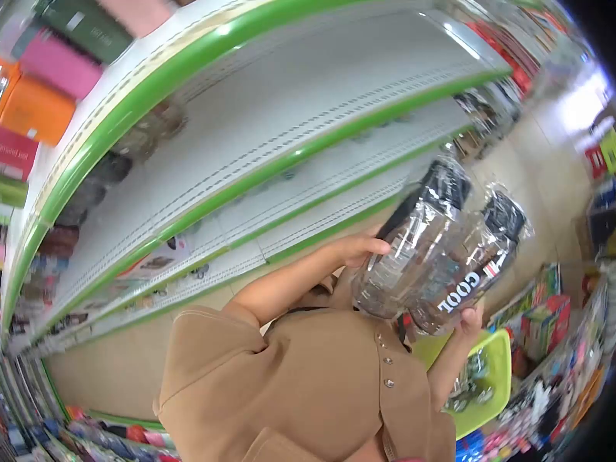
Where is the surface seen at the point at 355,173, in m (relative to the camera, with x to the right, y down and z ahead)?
(0.182, -0.213, 0.858)

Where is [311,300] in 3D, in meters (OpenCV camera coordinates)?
(0.008, 0.139, 0.460)

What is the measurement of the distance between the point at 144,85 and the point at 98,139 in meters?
0.09

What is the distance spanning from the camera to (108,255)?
517mm

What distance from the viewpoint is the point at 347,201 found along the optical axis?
3.957 feet

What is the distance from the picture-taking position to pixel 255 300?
1.197 feet

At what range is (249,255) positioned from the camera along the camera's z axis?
1.24m

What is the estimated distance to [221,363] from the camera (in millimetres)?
153

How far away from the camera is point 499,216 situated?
229 mm

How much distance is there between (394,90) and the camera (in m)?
0.45

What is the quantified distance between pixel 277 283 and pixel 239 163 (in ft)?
0.90

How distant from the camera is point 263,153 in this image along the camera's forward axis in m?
0.48

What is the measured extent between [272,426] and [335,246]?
0.27 m

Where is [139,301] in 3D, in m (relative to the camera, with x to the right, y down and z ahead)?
(-1.075, 0.469, 1.197)

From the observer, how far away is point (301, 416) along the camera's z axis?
0.15 metres

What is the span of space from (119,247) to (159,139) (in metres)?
0.33
